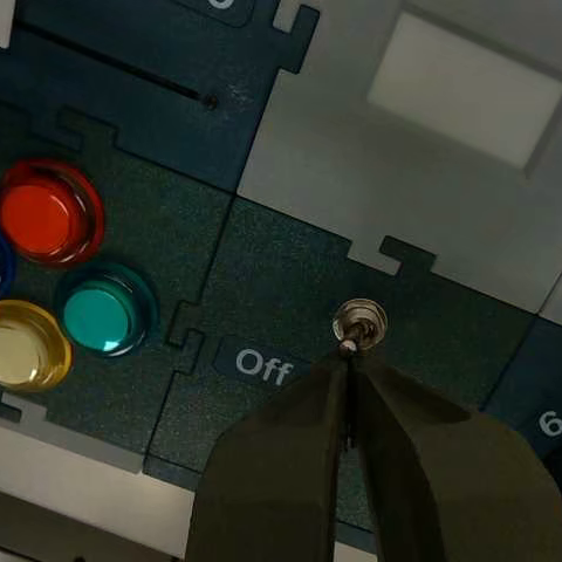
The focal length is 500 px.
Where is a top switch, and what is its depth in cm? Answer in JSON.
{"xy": [357, 322], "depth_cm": 14.8}
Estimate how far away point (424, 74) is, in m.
0.129
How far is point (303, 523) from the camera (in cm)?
6.9
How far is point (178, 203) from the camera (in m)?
0.142
